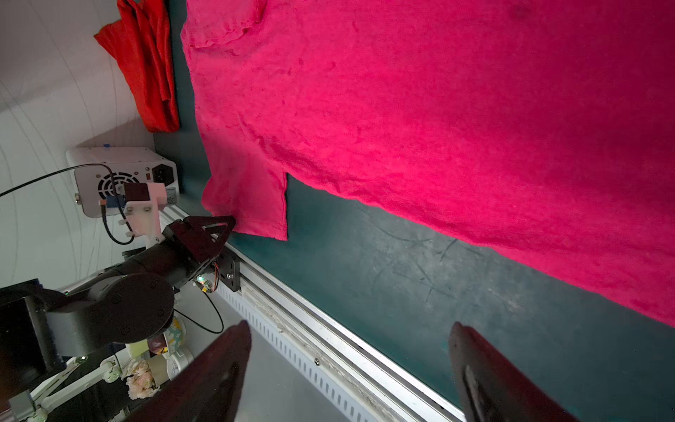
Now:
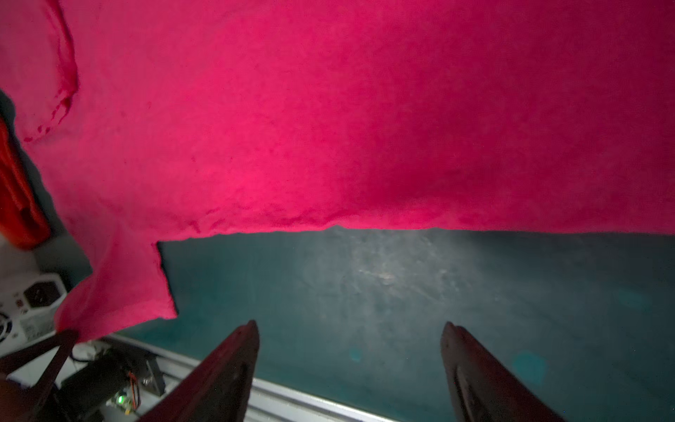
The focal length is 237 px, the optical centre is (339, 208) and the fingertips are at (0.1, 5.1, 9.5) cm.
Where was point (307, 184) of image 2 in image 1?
[474, 201]
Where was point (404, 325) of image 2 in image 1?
[511, 347]
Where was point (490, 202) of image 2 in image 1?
out of view
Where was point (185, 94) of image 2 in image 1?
[377, 72]
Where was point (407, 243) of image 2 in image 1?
[553, 290]
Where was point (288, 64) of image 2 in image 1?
[512, 94]
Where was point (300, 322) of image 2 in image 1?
[401, 299]
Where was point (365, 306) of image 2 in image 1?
[478, 317]
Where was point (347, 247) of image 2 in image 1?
[486, 266]
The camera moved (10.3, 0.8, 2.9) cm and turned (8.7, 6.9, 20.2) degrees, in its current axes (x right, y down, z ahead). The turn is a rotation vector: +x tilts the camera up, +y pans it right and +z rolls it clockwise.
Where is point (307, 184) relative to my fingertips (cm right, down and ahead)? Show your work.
Match in image 1: (474, 201)
Lens distortion: small
With the camera's turn undone = (474, 201) rotated by (-8.7, -6.9, -20.2) degrees = (434, 197)
Parallax in x = 434 - 307 = 127 px
Pixels from centre = 434 - 339 = 95 px
Depth = (focal length × move right - pixels from centre × move ahead) / parallax = (237 × 10.3 - 95 × 2.9) / 127 = (2441.1 - 275.5) / 127 = 2165.6 / 127 = 17.1 cm
Right of the camera = (x - centre x) × depth / focal length = (307 - 339) × 17.1 / 237 = -2.3 cm
Down from the camera = (y - centre y) × depth / focal length = (184 - 208) × 17.1 / 237 = -1.7 cm
Offset = (right, down, depth) - fingertips = (-2.3, -1.7, 17.1) - (0.1, 5.1, 9.5) = (-2.4, -6.8, 7.6) cm
Would the fingertips close on that exact spot? no
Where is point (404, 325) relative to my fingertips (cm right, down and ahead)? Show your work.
Match in image 1: (511, 347)
Lens distortion: small
With the camera's turn undone = (511, 347) rotated by (-8.7, -6.9, -20.2) degrees = (525, 318)
Parallax in x = 525 - 404 = 121 px
Pixels from centre = 525 - 339 = 186 px
Depth = (focal length × move right - pixels from centre × move ahead) / parallax = (237 × 10.3 - 186 × 2.9) / 121 = (2441.1 - 539.4) / 121 = 1901.7 / 121 = 15.7 cm
Right of the camera ≈ 4.3 cm
Down from the camera ≈ 7.2 cm
Offset = (right, down, depth) - fingertips = (4.3, 7.2, 15.7) - (0.1, 5.1, 9.5) = (4.2, 2.1, 6.2) cm
Would the fingertips close on that exact spot? no
